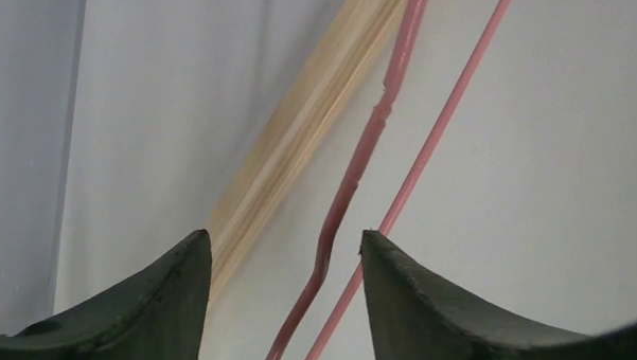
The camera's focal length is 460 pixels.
[request] From the camera's point of view, is the spot at [156, 282] more than 23 centimeters away? True or false?
[reply] False.
[request] From the camera's point of view, is the spot at [305, 322] more than 60 centimeters away? True or false?
[reply] False.
[request] From the camera's point of view, is the spot at [269, 150] more than 50 centimeters away? True or false?
[reply] False.
[request] From the camera's point of view, is the spot at [522, 160] more than 48 centimeters away? True or false?
[reply] False.
[request] From the camera's point of view, is the spot at [593, 158] more than 50 centimeters away? True or false?
[reply] False.
